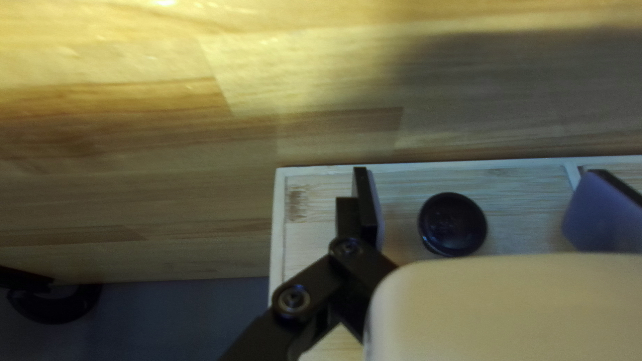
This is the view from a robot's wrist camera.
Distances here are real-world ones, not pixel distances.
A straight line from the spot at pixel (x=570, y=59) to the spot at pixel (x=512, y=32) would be 3.2 cm long.
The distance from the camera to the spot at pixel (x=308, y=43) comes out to 12.5 cm.
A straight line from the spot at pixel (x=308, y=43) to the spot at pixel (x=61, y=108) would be 11.2 cm long.
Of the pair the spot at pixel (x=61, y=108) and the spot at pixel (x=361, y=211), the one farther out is the spot at pixel (x=61, y=108).
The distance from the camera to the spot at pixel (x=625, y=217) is 11.6 cm.
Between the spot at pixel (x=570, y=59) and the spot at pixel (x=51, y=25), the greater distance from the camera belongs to the spot at pixel (x=570, y=59).
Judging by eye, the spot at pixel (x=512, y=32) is 12.4 cm from the camera.
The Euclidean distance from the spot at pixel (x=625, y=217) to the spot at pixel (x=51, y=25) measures 19.8 cm.
